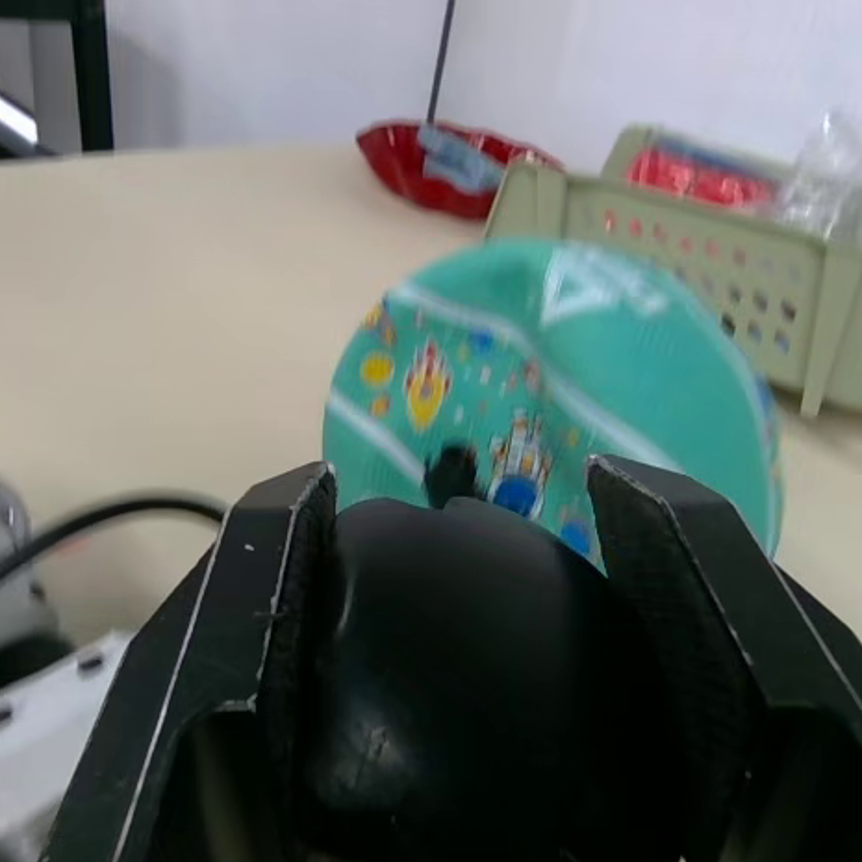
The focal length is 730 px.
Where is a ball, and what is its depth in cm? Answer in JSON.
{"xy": [557, 397], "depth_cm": 23.9}
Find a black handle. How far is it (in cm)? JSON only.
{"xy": [445, 688], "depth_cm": 6.4}
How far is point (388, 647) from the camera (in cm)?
6.6
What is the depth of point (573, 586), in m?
0.08
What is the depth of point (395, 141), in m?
0.78
